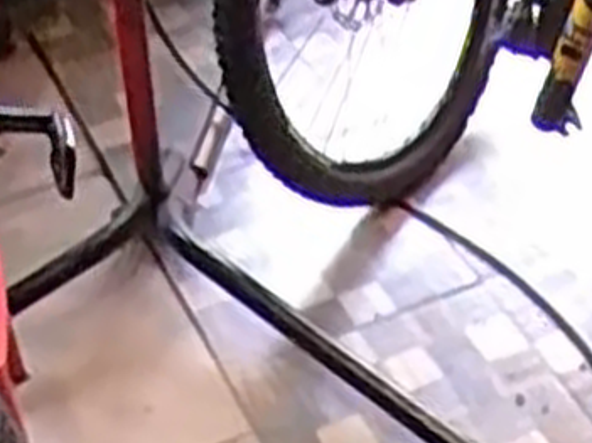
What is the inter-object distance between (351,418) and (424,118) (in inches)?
19.81

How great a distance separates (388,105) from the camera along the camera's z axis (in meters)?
1.993

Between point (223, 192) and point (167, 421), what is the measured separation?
0.424 m

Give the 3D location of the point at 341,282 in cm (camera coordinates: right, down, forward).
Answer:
(6.5, 8.7, 191.5)

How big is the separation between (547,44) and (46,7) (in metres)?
1.235

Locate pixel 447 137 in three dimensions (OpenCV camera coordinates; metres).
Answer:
(0.230, -0.128, 2.012)

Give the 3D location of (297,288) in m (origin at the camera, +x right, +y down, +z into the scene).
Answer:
(0.003, 0.097, 1.926)

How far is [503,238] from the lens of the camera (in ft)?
6.630

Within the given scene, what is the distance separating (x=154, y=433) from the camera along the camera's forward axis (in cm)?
172.9

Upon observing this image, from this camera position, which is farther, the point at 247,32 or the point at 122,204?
the point at 122,204

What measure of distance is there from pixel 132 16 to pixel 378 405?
585mm

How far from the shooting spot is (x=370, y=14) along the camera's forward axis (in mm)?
1919

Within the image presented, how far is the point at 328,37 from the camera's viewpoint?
223.4 centimetres

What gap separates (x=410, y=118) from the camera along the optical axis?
2003 millimetres

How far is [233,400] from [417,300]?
0.305 metres

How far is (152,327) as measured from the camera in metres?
1.867

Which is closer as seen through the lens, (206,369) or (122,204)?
(206,369)

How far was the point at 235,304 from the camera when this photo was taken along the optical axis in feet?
5.945

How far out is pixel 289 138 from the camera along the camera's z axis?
1.762 m

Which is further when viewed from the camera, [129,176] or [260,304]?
[129,176]

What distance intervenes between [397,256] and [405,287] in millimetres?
61
